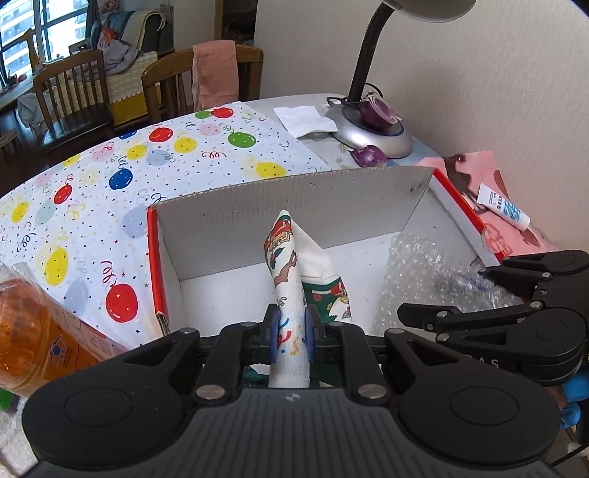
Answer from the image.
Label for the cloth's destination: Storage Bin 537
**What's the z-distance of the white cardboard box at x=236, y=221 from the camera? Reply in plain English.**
The white cardboard box at x=236, y=221 appears at a camera distance of 22.5 centimeters.

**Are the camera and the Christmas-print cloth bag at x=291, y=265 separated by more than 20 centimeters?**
Nope

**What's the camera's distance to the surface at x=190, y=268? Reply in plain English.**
Measured from the camera, the surface at x=190, y=268 is 25.1 centimeters away.

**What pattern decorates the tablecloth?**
Colourful balloons and streamers

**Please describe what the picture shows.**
A black robotic gripper holds a festive printed cloth over an open white cardboard box with red edges, on a cluttered table with a desk lamp and an orange bottle.

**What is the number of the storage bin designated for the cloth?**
537

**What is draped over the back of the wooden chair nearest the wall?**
A pink cloth

